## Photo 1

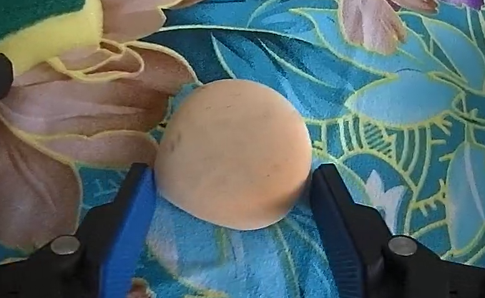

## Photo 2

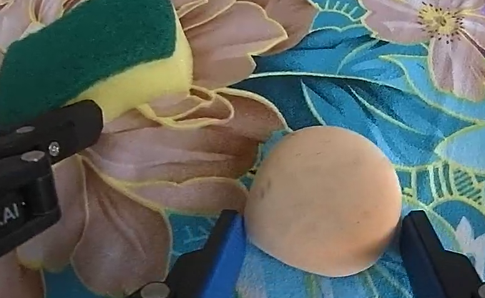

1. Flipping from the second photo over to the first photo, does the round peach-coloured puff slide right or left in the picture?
left
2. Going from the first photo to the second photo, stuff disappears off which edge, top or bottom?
bottom
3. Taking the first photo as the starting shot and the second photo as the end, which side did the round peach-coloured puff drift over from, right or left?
left
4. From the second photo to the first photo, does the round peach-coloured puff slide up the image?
yes
